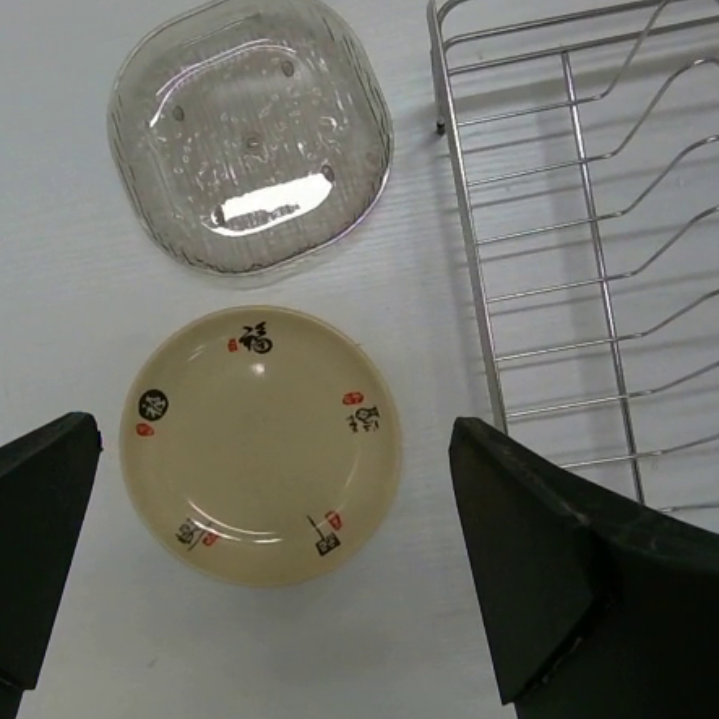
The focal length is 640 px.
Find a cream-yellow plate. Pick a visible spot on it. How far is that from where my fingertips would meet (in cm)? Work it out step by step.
Where the fingertips would meet: pixel (269, 430), depth ≈ 14.9 cm
Cream-yellow plate: pixel (260, 424), depth ≈ 35.3 cm
Ahead = object depth - fingertip depth = 35.3 - 14.9 = 20.4 cm
Right of the fingertips ≈ -1.2 cm
Down from the fingertips ≈ 2.0 cm
Total distance = √(ahead² + right² + down²) = √(20.4² + (-1.2)² + 2.0²) = 20.5 cm
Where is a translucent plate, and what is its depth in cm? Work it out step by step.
Pixel: (249, 120)
Edge pixels: (126, 184), (373, 78)
Size in the image = √((373 - 126)² + (184 - 78)²) = 269 px
Actual size ≈ 14.6 cm
Distance = focal length × actual size / size in the image = 640 × 14.6 / 269 = 34.7 cm
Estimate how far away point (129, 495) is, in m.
0.351
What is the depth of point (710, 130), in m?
0.334
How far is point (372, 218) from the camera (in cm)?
34.9
